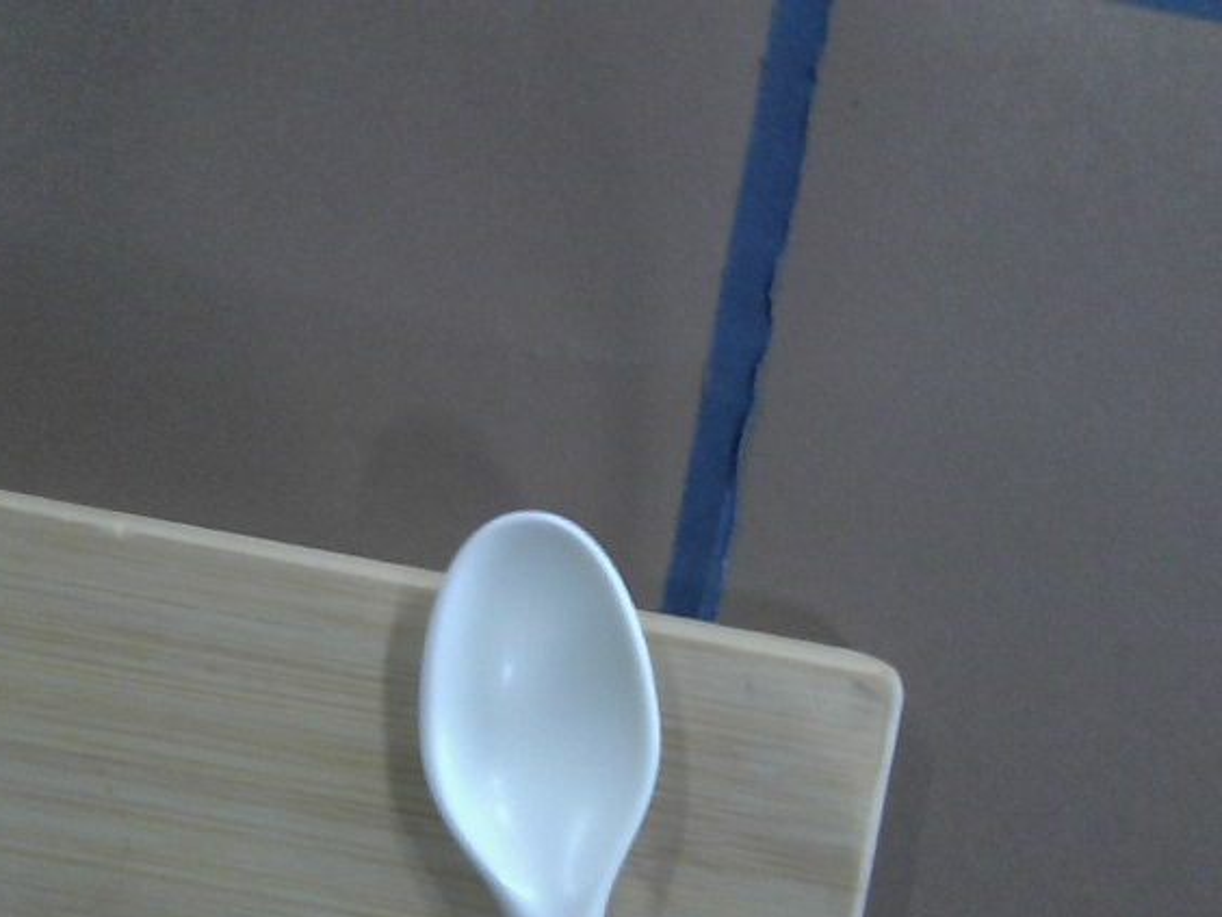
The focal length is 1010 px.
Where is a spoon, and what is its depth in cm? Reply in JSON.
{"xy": [540, 705], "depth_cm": 14.1}
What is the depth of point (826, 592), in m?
0.168
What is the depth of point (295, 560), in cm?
14.8
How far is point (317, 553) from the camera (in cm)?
14.9
